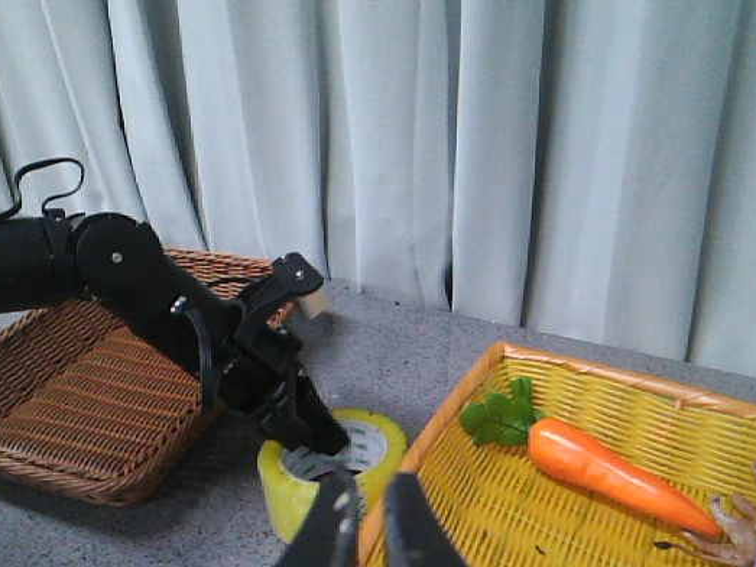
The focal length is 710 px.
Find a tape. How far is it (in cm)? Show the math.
Location: (289, 473)
Edge pixels: (264, 492), (407, 442)
Span in the image = sqrt((407 - 264)^2 + (492 - 442)^2) = 151 px
Physical span ≈ 11.2 cm
Distance from the camera = focal length * physical span / span in the image = 710 * 11.2 / 151 = 52.7 cm
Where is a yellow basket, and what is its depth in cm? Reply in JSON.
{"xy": [573, 564], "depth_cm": 48.3}
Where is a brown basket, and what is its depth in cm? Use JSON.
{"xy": [64, 405], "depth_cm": 64.7}
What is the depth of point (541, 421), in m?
0.560
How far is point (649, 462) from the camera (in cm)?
55.7
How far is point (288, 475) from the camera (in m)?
0.501
